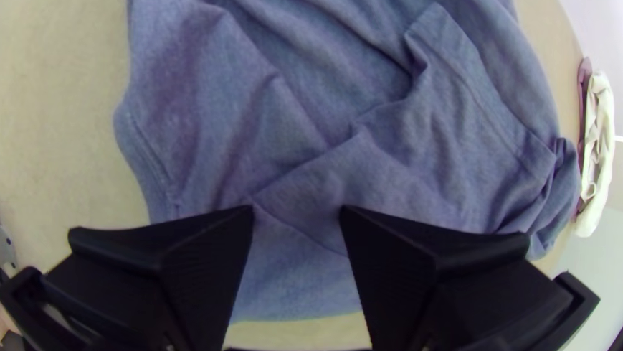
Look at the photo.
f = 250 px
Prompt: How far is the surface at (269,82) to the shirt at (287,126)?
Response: My estimate is 2.3 cm.

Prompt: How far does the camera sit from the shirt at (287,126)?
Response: Around 11.7 cm.

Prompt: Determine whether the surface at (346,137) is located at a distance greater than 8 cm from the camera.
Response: Yep

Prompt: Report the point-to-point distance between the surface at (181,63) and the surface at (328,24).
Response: That's roughly 7.9 cm.

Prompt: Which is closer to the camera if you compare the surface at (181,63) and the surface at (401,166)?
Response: The surface at (181,63), I think.

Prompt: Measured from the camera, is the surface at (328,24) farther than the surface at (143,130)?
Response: Yep

